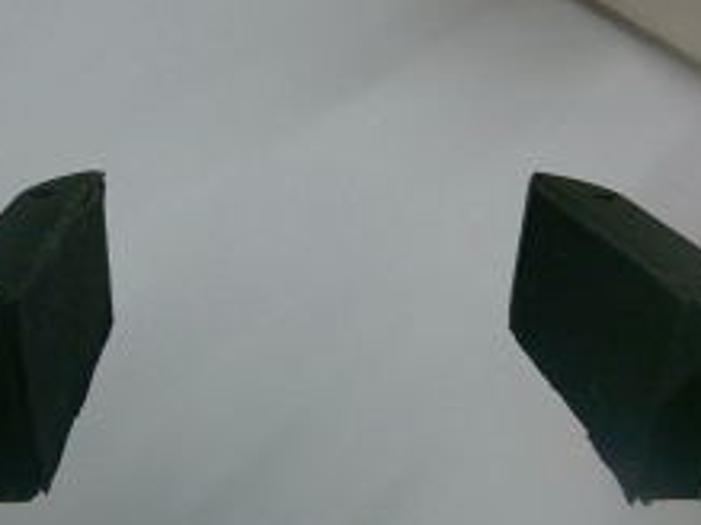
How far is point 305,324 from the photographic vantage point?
0.220 meters

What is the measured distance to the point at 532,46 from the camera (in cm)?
33.5

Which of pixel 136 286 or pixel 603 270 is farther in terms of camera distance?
pixel 136 286

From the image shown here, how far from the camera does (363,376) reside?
0.213 m

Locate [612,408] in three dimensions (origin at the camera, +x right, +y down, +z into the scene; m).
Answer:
(0.032, 0.018, 0.090)

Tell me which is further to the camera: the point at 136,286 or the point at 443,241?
the point at 443,241

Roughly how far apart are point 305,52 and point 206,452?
0.601ft

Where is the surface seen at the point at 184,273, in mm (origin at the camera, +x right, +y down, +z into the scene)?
(-54, 4, 221)

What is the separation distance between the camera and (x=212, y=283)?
22.1cm

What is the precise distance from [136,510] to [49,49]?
19.1 cm

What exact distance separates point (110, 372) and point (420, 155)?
0.481 feet

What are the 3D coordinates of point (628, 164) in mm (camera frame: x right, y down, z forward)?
(113, -40, 299)

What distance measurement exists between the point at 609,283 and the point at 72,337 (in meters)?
0.068

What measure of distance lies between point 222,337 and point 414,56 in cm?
16.9

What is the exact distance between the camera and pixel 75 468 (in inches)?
7.01

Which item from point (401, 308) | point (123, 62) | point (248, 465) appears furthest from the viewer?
point (123, 62)

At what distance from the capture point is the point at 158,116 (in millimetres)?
260

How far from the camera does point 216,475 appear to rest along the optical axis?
0.608ft

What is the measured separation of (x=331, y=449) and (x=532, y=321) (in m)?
0.107

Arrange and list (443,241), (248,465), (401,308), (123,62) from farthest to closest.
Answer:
(123,62) → (443,241) → (401,308) → (248,465)

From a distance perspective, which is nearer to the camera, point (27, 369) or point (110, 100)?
point (27, 369)

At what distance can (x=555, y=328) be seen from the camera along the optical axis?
0.330ft

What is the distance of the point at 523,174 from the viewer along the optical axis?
0.282 m
